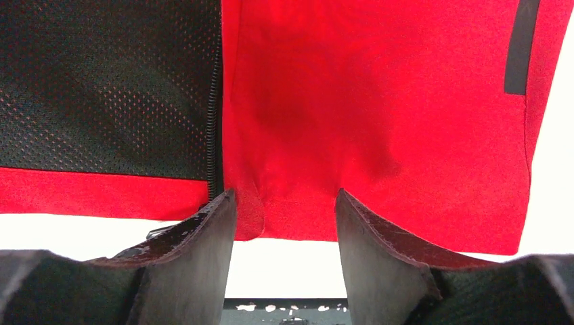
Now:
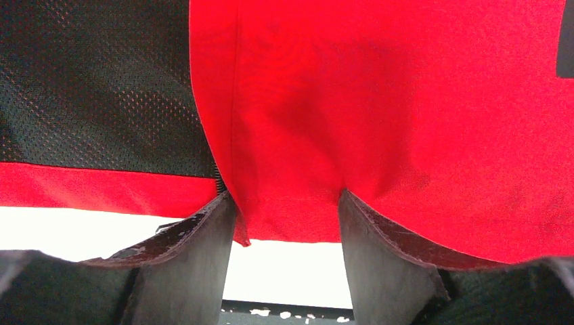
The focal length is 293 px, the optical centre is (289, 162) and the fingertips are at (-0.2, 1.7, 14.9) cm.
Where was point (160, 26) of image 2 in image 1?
[154, 26]
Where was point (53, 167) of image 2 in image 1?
[26, 170]
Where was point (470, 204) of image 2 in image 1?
[442, 201]
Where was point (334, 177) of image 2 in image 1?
[323, 179]
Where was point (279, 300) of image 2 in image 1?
[265, 295]
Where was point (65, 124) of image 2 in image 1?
[43, 124]
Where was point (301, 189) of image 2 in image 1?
[292, 189]
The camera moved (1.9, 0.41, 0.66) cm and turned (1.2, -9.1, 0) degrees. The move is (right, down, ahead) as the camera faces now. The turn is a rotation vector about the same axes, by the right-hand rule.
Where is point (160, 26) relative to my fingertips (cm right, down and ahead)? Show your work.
In image 1: (154, 26)
Lens distortion: small
With the camera's turn undone = (154, 26) rotated by (-1.2, 9.1, 0) degrees = (208, 41)
Parallax in x = 208 - 160 = 48 px
Pixels from centre = 208 - 289 = -81 px
Depth = (focal length · move right - pixels from centre · move ahead) / parallax = (293 · 1.9 - (-81) · 0.66) / 48 = (556.7 - (-53.46)) / 48 = 610.16 / 48 = 12.7 cm
Right of the camera ≈ -5.7 cm
Down from the camera ≈ -6.0 cm
From the fingertips = (right, down, depth) - fingertips = (-5.7, -6.0, 12.7) - (-0.2, 1.7, 14.9) = (-5.5, -7.7, -2.2) cm
Between the fingers? no
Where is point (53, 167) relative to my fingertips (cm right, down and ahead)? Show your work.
In image 1: (26, 170)
Lens distortion: small
With the camera's turn undone = (26, 170) rotated by (-1.2, 9.1, 0) degrees = (100, 175)
Parallax in x = 100 - 53 = 47 px
Pixels from centre = 100 - 289 = -189 px
Depth = (focal length · move right - pixels from centre · move ahead) / parallax = (293 · 1.9 - (-189) · 0.66) / 47 = (556.7 - (-124.74)) / 47 = 681.44 / 47 = 14.5 cm
Right of the camera ≈ -11.9 cm
Down from the camera ≈ 0.2 cm
From the fingertips = (right, down, depth) - fingertips = (-11.9, 0.2, 14.5) - (-0.2, 1.7, 14.9) = (-11.7, -1.5, -0.4) cm
Between the fingers? no
